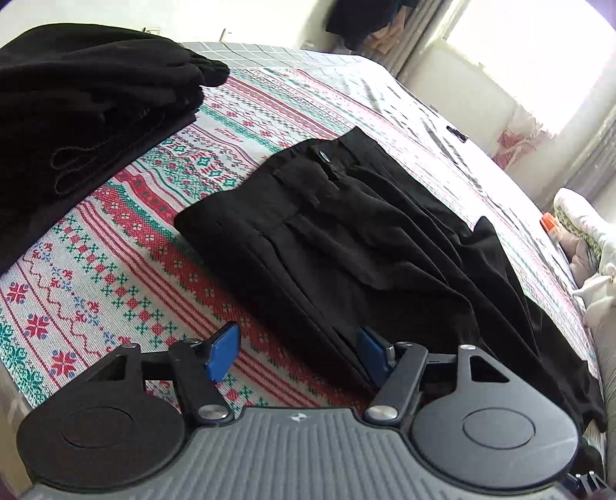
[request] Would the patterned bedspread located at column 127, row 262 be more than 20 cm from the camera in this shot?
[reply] no
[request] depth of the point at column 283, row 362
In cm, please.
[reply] 16.3 cm
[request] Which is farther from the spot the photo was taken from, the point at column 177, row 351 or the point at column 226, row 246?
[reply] the point at column 226, row 246
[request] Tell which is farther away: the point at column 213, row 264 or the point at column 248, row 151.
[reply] the point at column 248, row 151
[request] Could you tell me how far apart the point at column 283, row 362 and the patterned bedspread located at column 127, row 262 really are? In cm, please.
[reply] 11.4 cm
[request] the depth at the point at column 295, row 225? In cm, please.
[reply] 21.8 cm
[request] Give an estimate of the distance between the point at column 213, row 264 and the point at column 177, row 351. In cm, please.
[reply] 8.9 cm
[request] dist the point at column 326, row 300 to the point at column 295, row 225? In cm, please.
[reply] 6.5 cm
